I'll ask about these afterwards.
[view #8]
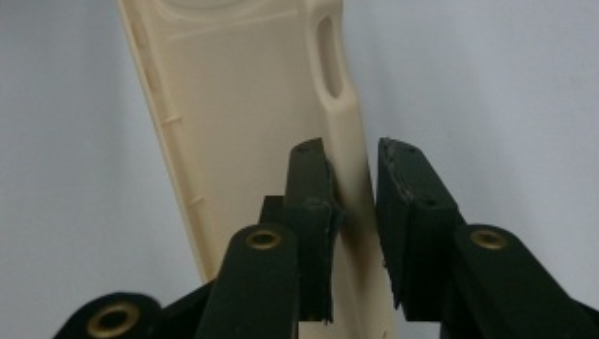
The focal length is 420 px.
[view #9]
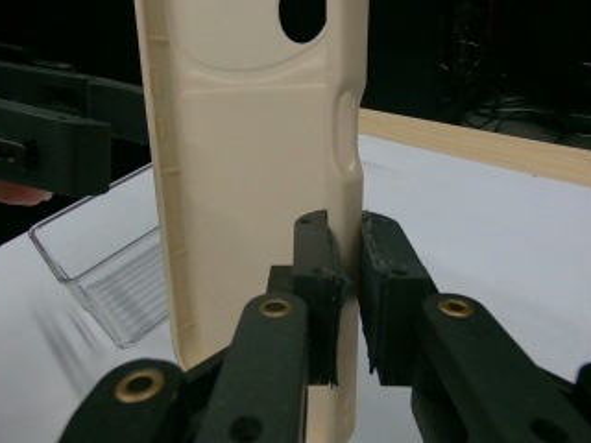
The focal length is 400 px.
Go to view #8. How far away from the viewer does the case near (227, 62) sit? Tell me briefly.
Roughly 126 millimeters.
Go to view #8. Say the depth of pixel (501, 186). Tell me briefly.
I'd estimate 232 millimeters.
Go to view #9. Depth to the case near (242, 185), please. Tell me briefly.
The case near (242, 185) sits about 119 millimeters away.
